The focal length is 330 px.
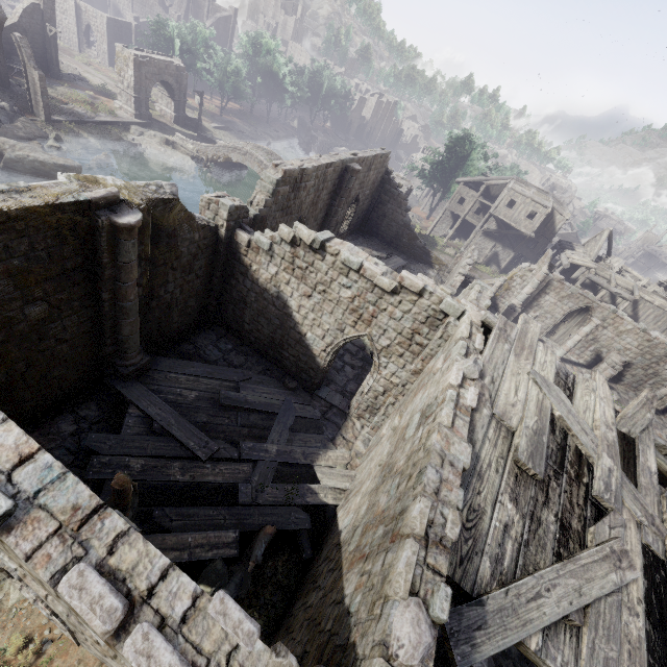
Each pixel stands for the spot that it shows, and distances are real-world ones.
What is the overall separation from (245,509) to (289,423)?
3.55 meters

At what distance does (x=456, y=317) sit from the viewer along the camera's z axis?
10.1 metres

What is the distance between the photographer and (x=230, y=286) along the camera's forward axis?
14.0m

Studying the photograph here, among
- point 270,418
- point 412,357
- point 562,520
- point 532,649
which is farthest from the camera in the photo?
point 270,418

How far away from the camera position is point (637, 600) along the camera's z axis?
6434 mm

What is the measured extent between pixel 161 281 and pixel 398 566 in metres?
10.6

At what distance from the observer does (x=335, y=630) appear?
203 inches

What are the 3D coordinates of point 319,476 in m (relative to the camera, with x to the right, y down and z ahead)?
(-0.50, 5.06, 11.78)

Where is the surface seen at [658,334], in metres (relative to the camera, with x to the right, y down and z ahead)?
(24.29, 0.04, 24.95)

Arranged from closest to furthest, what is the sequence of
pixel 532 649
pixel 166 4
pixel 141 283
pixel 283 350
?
1. pixel 532 649
2. pixel 141 283
3. pixel 283 350
4. pixel 166 4

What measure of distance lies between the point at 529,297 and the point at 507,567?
2590 cm

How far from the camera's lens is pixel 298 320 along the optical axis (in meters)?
13.2

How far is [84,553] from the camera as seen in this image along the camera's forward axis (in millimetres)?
3350

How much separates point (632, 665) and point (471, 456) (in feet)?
13.5

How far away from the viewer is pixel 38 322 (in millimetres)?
8039

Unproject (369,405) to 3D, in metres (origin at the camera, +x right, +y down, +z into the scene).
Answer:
(1.49, 3.00, 13.81)

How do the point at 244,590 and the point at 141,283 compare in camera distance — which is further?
the point at 141,283

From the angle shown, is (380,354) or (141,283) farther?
(380,354)

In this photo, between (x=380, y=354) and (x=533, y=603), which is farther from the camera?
(x=380, y=354)

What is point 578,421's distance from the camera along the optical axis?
836cm

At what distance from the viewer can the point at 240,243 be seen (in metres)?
12.7

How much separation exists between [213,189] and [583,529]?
4202cm

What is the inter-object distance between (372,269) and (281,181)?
21.6ft
